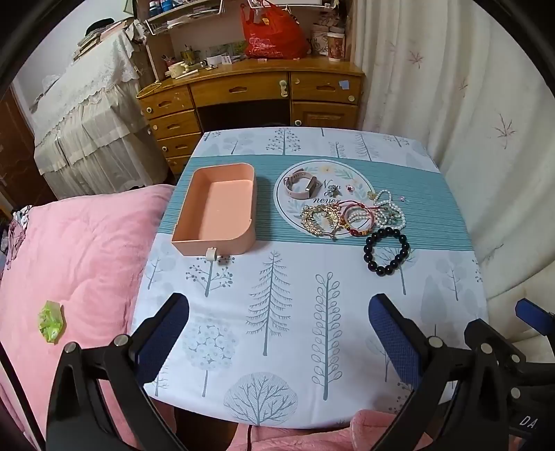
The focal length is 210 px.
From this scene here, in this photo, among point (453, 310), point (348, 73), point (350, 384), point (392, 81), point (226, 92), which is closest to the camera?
point (350, 384)

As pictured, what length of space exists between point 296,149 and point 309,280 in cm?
32.0

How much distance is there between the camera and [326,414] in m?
0.209

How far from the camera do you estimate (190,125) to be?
1.012 metres

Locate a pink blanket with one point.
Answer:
[80, 250]

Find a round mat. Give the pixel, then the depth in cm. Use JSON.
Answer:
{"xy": [324, 198], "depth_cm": 39.8}

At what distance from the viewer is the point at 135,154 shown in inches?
41.26

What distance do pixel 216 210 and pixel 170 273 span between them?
5.87 inches

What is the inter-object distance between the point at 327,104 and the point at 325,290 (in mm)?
933

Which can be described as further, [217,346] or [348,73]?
[348,73]

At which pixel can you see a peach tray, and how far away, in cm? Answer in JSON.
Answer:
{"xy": [217, 212], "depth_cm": 39.7}

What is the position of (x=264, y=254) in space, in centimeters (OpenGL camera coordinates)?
(-2.0, -3.2, -34.5)

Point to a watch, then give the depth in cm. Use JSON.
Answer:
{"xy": [300, 184], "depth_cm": 42.1}

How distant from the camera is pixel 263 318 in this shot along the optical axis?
0.955 ft

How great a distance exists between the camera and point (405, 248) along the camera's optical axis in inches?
12.64

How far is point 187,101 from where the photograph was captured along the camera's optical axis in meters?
0.882

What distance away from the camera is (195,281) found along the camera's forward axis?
0.327 meters

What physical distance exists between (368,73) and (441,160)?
561 millimetres

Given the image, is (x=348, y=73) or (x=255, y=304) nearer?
(x=255, y=304)

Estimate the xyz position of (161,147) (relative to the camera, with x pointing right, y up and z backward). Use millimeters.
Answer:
(-727, 555, -1132)

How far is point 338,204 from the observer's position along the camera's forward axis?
1.241 feet

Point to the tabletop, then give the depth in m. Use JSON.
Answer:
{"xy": [295, 330], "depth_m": 0.279}
